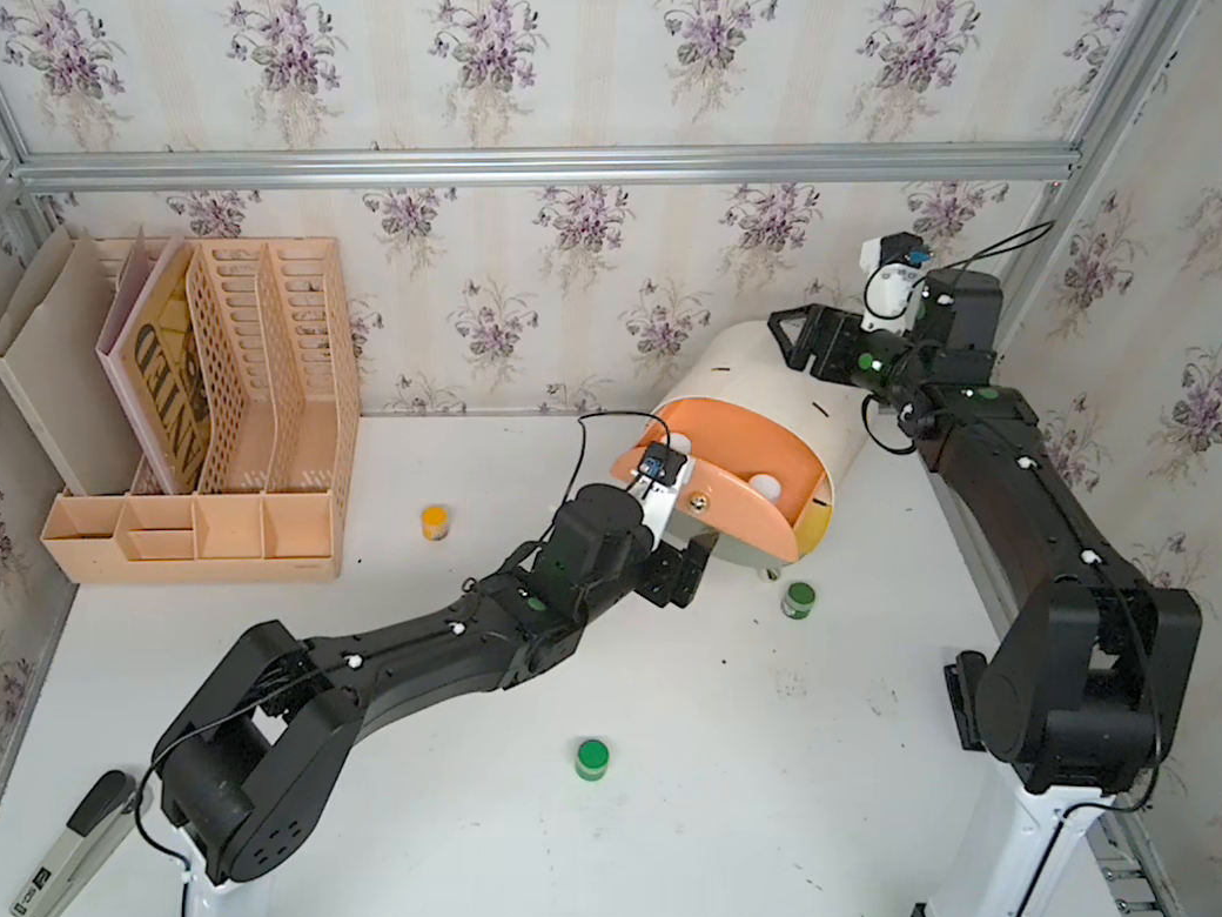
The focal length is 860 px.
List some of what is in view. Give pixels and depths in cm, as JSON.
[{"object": "yellow middle drawer", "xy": [817, 520], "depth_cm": 91.3}, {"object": "green paint can near cabinet", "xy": [796, 604], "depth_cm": 100.2}, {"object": "beige desk file organizer", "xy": [267, 503], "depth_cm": 101.8}, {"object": "green paint can", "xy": [593, 754], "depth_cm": 88.0}]
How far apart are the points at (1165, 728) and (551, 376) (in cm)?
84.4
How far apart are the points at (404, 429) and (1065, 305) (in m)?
0.852
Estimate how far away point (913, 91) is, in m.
0.939
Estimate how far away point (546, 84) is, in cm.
93.3
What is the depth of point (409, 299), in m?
1.135
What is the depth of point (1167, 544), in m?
0.886
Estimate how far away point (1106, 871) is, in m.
0.851
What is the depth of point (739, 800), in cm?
88.3
